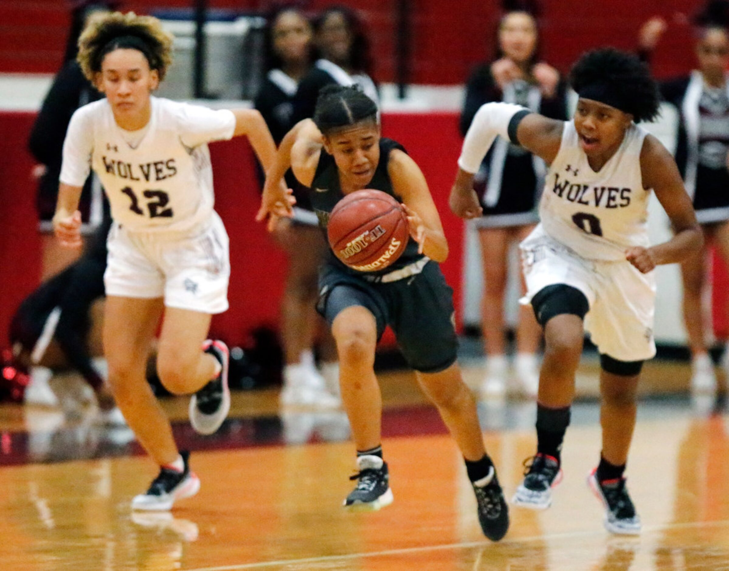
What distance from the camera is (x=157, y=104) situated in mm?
11906

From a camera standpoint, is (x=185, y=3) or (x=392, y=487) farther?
(x=185, y=3)

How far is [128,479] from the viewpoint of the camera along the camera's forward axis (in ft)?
43.7

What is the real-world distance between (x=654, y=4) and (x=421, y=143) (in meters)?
5.33

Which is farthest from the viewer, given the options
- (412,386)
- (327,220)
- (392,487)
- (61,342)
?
(412,386)

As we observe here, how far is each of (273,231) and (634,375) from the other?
663 centimetres

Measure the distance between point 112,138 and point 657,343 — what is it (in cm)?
1140

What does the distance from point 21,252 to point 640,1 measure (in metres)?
8.32

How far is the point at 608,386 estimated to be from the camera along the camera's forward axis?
11672 mm

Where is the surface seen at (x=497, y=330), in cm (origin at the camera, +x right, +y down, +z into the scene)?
(87, 30, 1831)

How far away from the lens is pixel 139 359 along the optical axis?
39.2 ft

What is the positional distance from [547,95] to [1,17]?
226 inches

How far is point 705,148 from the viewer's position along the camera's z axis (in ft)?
61.6

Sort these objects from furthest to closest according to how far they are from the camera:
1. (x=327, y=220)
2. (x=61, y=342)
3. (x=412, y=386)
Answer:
(x=412, y=386)
(x=61, y=342)
(x=327, y=220)

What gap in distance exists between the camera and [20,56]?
832 inches

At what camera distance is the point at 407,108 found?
68.2 feet

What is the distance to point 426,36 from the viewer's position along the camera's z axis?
943 inches

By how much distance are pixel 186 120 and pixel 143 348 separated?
1006 mm

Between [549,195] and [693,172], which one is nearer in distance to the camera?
[549,195]

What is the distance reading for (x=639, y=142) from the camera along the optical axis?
11008mm

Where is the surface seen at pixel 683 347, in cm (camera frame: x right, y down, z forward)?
(252, 49, 2228)

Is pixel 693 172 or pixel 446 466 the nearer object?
pixel 446 466

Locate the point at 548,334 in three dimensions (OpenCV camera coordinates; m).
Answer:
(0.71, 0.19, 10.89)
